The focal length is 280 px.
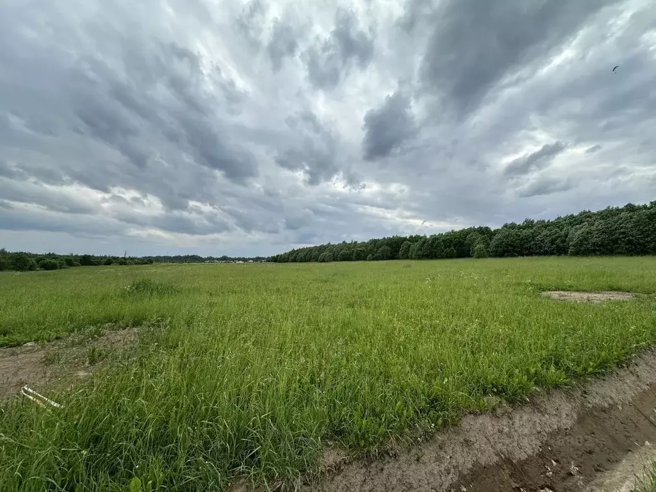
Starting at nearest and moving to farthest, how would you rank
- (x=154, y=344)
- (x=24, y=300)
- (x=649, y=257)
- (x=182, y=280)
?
(x=154, y=344)
(x=24, y=300)
(x=182, y=280)
(x=649, y=257)

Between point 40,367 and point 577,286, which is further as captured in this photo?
point 577,286

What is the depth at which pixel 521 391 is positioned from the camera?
4.22 metres

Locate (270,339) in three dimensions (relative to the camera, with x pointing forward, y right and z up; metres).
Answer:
(6.12, -1.27, -2.06)

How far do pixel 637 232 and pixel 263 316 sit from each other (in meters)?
54.1

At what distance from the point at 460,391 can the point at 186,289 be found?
13609 mm

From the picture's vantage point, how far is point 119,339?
6.67 m

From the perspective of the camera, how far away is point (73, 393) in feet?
11.7

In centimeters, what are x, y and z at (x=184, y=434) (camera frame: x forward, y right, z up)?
(300, -154, -202)

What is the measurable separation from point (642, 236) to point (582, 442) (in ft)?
174

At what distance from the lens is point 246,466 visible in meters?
2.81

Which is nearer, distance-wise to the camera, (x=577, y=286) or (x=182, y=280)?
(x=577, y=286)

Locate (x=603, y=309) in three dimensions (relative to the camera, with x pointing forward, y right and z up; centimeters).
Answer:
(809, 799, -185)

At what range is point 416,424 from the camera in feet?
11.4

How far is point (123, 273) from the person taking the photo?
3275cm

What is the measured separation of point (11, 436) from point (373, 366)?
442 centimetres

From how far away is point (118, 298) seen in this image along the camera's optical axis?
1088 cm

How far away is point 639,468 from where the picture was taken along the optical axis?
3447mm

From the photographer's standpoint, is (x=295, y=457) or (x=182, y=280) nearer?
(x=295, y=457)

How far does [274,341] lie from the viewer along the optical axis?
5.95 meters

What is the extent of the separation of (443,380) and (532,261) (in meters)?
37.5

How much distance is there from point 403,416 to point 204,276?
82.7ft

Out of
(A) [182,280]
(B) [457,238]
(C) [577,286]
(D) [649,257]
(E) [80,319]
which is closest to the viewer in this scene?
(E) [80,319]
